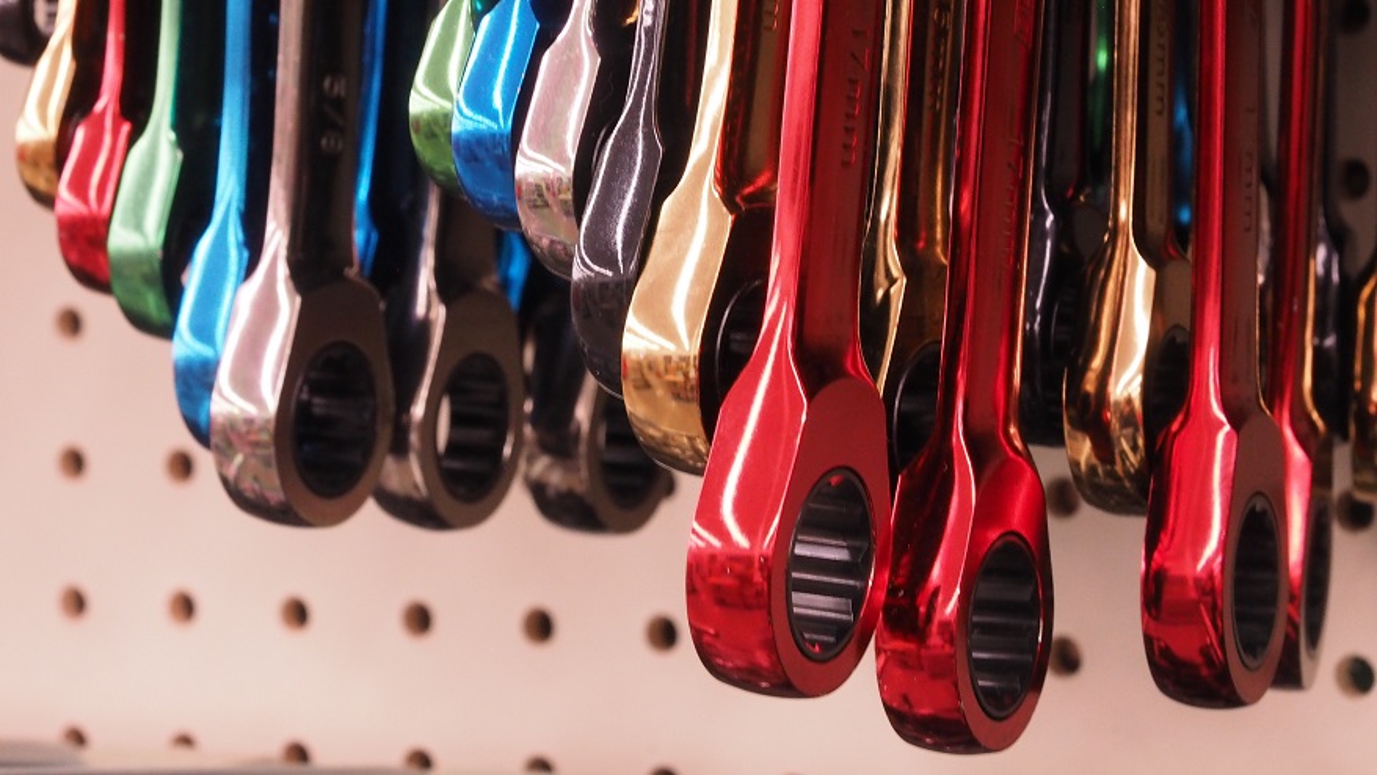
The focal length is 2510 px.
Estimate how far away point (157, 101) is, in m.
0.401
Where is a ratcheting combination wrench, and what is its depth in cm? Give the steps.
Position in the image: (579, 429)
Endpoints: (513, 234), (614, 532)
Apparent size = sqrt((614 - 513)^2 + (532 - 234)^2) = 315 px
Real size: about 5.2 cm
Depth = focal length * real size / apparent size = 2510 * 5.2 / 315 = 41.4 cm
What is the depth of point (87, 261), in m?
0.404
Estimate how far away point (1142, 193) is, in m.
0.357
